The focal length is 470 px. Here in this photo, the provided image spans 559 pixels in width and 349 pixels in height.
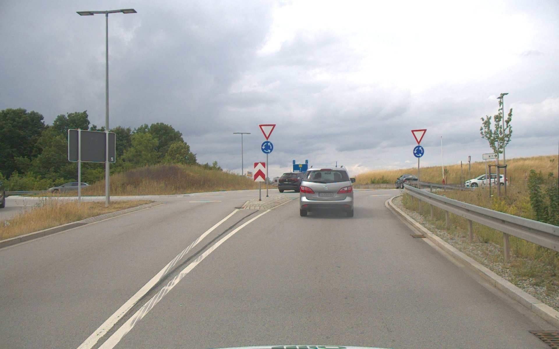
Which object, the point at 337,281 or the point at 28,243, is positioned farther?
the point at 28,243

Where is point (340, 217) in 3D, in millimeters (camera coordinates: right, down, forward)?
(1830, 1429, 15204)

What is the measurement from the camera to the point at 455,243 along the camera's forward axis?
966 cm

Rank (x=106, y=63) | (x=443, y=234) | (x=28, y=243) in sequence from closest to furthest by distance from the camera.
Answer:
1. (x=28, y=243)
2. (x=443, y=234)
3. (x=106, y=63)

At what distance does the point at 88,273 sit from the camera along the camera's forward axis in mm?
7029

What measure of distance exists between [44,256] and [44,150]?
2475 inches

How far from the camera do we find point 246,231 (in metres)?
12.1

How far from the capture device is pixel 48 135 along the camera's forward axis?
66750 mm

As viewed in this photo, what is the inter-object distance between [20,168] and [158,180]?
3664 centimetres

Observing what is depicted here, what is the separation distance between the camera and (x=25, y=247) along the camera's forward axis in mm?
9347

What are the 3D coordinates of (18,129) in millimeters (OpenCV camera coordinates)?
(-43437, -6517, 76817)

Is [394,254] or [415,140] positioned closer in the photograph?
[394,254]

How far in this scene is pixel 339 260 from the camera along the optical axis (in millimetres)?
8211

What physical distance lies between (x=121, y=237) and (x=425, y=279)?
6928 mm

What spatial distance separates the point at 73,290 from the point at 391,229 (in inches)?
337

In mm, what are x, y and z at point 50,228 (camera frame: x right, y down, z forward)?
(-5712, 1314, 11477)

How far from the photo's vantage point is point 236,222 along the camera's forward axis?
548 inches

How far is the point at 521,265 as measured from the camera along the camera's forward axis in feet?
23.7

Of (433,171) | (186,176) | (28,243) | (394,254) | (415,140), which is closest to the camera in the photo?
(394,254)

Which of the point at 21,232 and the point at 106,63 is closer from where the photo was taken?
the point at 21,232

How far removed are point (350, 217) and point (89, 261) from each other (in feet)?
28.3

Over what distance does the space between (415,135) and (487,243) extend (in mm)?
14247

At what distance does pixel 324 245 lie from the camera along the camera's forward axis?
383 inches
